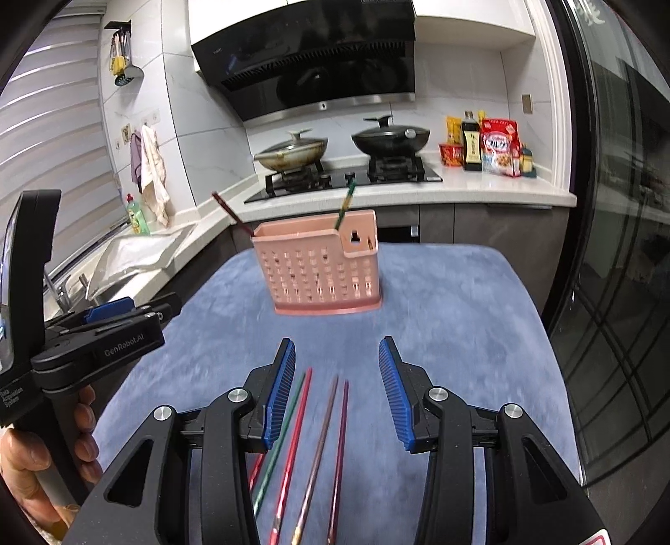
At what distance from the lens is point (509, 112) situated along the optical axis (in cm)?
92.8

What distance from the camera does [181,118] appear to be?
0.727 metres

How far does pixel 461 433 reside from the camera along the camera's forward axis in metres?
0.060

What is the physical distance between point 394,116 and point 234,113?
83.2cm

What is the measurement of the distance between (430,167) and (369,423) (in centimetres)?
112.0

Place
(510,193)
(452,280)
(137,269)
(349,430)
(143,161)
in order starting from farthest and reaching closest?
(143,161)
(510,193)
(137,269)
(452,280)
(349,430)

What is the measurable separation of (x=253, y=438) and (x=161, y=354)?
452 millimetres

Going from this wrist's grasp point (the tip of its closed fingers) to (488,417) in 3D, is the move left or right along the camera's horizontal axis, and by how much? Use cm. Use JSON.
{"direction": "right", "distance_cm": 5.1}

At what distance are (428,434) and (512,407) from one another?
31mm

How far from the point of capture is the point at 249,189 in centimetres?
120.4

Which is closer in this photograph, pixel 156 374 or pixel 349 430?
pixel 349 430

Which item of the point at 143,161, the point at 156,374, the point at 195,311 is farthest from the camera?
the point at 143,161

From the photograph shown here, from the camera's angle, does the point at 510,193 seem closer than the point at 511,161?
Yes

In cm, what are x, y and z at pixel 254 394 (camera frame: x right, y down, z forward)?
(-2.9, 3.9, 8.2)

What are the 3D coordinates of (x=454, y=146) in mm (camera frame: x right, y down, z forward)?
(532, -614, 973)

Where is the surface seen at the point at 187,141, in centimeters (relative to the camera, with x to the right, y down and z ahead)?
(-59.1, -55.6, 79.4)

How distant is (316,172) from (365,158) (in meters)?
0.294

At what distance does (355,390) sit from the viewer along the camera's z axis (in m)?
0.301

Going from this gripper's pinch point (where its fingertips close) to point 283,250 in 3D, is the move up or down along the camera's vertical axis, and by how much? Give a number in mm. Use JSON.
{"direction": "up", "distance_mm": 82}

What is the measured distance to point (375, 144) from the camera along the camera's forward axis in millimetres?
863

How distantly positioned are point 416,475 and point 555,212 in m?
0.978

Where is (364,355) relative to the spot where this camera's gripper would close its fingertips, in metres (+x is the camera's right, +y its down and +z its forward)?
(0.037, 0.064, 0.217)

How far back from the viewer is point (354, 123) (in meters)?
1.144

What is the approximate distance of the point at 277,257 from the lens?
38.0 centimetres

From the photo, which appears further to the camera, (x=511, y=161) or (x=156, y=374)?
(x=511, y=161)

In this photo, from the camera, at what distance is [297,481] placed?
210 mm

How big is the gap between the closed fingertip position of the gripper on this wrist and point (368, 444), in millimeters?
180
